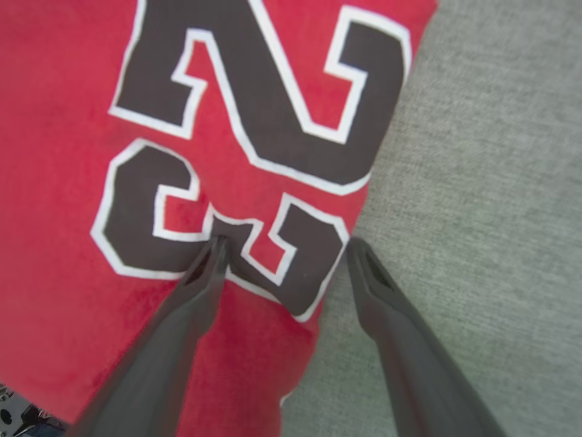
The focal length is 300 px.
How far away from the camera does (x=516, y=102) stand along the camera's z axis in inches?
3.29

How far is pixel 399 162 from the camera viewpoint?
0.091 m

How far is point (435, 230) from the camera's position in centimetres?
9.3

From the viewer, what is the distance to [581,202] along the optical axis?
0.281 feet

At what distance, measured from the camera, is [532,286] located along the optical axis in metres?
0.092

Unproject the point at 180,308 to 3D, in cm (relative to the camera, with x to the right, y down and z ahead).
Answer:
(-2.8, 2.3, 7.4)

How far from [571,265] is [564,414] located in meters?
0.053

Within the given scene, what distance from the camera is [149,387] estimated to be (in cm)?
5.7

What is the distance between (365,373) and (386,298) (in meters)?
0.043

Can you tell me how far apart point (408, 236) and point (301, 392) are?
0.072 m

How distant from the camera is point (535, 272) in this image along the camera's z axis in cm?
9.1

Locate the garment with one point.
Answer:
(8,181)

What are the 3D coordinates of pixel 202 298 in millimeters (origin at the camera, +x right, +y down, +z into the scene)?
(-24, 22, 79)

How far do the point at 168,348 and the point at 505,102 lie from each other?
108 millimetres

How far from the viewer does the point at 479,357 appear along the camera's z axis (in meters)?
0.099

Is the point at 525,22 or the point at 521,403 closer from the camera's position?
the point at 525,22
